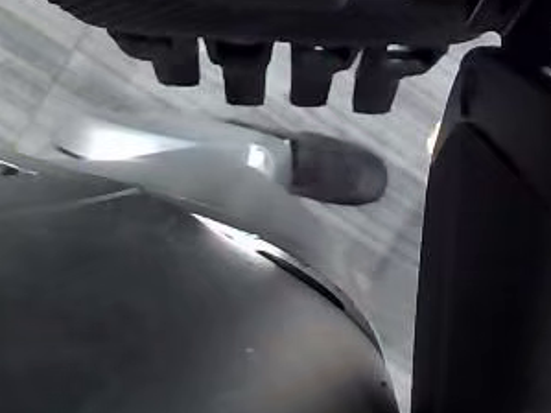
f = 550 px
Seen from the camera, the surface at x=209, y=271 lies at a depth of 0.095 m.
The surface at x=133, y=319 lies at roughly 0.084 m from the camera.
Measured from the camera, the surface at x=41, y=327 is 0.092 m away.
